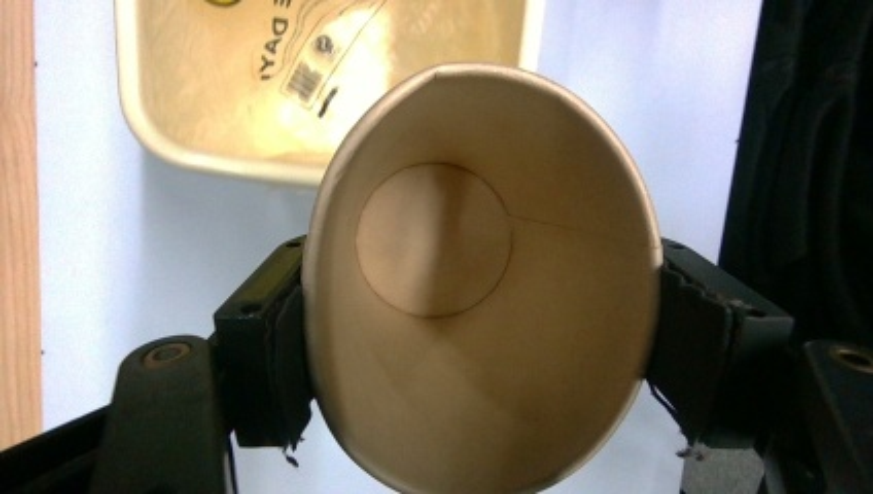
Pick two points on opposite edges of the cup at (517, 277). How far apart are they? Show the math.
Actual size ≈ 6.5 cm
Edges: (303, 277), (657, 277)
Apparent size = 657 - 303 = 354 px
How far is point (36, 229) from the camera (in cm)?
31.0
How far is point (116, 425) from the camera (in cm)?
5.3
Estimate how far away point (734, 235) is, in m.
0.350
